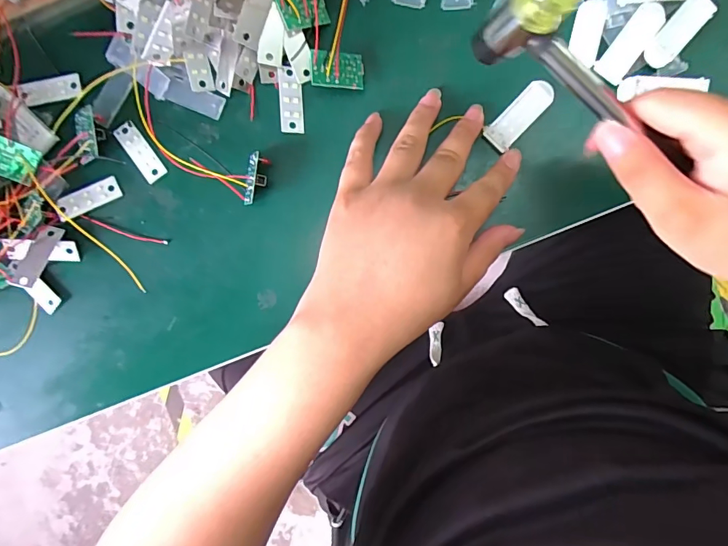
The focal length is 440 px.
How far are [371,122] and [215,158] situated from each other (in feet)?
0.378

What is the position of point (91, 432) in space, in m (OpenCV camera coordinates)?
(-0.687, 0.405, 1.181)

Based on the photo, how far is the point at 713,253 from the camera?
20.9cm

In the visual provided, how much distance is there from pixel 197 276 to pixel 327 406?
0.148 meters

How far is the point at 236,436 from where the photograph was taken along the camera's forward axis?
270 millimetres

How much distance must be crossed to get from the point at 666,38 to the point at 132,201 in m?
0.396

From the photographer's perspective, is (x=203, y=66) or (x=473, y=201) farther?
(x=203, y=66)

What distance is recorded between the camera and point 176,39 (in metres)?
0.301

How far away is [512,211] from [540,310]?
0.181 metres

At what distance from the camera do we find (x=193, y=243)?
1.102 ft

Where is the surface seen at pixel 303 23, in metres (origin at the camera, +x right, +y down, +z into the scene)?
(-0.040, -0.170, 0.307)

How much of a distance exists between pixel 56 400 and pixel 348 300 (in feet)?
0.839

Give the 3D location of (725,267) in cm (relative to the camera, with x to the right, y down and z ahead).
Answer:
(18.3, -0.3, 21.1)

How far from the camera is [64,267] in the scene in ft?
1.121

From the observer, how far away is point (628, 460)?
247mm

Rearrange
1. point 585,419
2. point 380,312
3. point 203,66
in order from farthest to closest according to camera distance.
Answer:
point 203,66 → point 585,419 → point 380,312

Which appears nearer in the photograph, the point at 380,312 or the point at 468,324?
the point at 380,312

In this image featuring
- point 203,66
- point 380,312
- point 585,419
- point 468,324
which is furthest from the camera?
point 468,324

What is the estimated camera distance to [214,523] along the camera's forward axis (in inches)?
10.25

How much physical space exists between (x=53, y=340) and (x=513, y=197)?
1.162ft

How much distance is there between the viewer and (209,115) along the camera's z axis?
330 millimetres

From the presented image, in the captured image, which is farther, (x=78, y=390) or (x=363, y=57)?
(x=78, y=390)

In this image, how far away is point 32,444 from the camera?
118.9 cm
